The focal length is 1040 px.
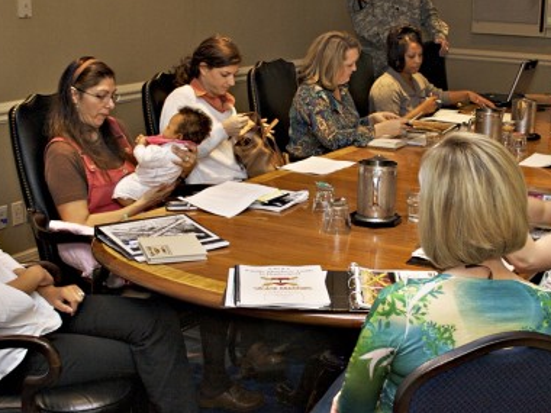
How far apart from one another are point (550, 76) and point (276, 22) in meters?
2.37

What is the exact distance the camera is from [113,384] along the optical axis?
2.53 m

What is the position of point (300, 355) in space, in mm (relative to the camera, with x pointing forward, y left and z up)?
(3593, -88, -520)

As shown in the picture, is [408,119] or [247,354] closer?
[247,354]

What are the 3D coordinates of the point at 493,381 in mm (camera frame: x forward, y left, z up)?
(1720, -367, -295)

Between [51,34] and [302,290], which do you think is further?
[51,34]

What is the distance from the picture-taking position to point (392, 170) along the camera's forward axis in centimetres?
305

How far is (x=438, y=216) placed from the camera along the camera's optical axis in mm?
1928

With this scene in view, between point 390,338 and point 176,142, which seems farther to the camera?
point 176,142

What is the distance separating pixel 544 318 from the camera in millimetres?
1861

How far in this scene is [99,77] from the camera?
3366 millimetres

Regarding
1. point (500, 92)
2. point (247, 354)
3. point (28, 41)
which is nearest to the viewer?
point (247, 354)

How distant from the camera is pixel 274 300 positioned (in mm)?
2367

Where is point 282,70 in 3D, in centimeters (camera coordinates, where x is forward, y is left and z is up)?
(484, -3, 63)

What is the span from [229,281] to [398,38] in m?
2.83

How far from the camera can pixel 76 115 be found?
11.2ft

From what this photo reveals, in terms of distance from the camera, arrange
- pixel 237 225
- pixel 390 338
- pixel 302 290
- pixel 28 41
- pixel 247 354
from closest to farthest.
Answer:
pixel 390 338, pixel 302 290, pixel 237 225, pixel 247 354, pixel 28 41

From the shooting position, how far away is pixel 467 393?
172 centimetres

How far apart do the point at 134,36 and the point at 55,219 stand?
2020 mm

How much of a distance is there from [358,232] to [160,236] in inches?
22.4

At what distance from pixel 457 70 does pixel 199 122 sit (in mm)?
4746

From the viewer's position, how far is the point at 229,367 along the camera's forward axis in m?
3.62

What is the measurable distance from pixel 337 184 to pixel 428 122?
1332mm
